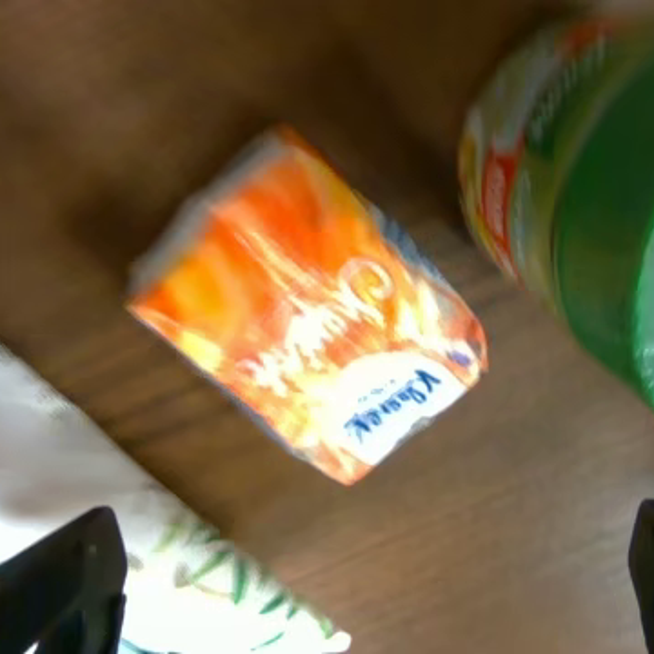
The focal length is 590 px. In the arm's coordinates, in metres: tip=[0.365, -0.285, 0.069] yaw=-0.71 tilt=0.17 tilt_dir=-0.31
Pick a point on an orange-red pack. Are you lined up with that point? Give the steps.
Orange-red pack: pixel (289, 287)
Going straight down, the gripper lands at: (346, 385)
Error right in the image: about -0.012 m
Error up in the image: about 0.026 m
Image right, in the arm's axes = (cos(yaw), sin(yaw)) = (cos(-0.71), sin(-0.71)) = (0.758, -0.652)
Image up, in the arm's axes = (-sin(yaw), cos(yaw)) = (0.652, 0.758)
Move = error right * image right + error up * image up = -0.012 * (0.758, -0.652) + 0.026 * (0.652, 0.758) = (0.008, 0.028) m
Goal = tip + move = (0.365, -0.285) + (0.008, 0.028) = (0.373, -0.257) m
Distance to move = sqrt(0.008^2 + 0.028^2) = 0.029 m
Lined up (within 0.02 m)? 0.029 >= 0.02, so no
